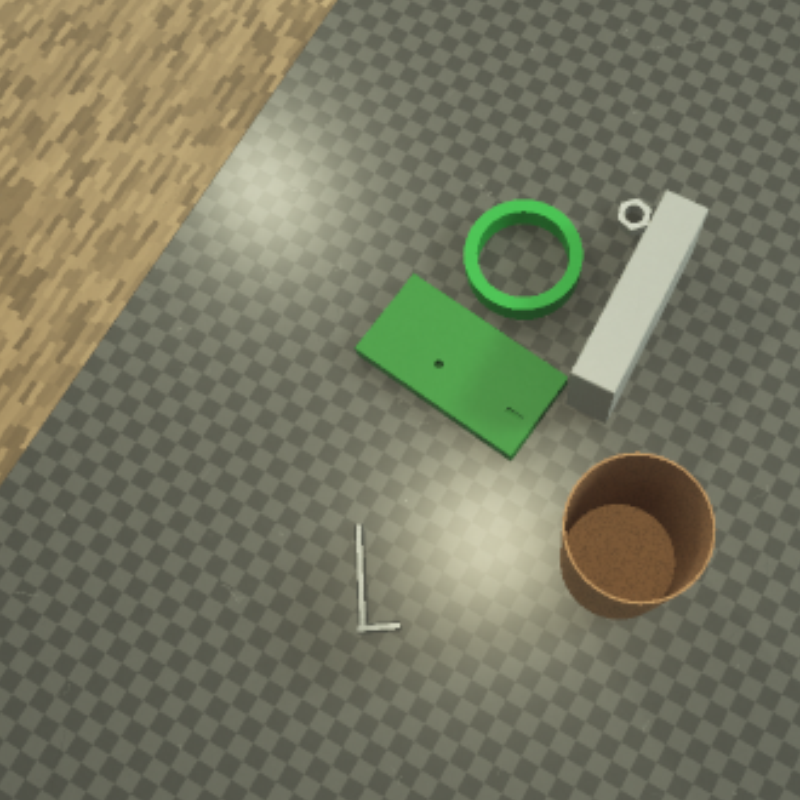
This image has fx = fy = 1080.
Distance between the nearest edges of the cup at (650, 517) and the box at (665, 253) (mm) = 63
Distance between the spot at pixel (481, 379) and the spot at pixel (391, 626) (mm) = 204
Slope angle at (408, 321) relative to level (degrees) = 0
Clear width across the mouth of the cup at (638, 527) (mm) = 94
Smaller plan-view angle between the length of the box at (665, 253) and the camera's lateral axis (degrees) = 61
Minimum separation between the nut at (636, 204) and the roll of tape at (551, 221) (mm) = 38
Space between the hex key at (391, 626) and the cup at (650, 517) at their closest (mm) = 129
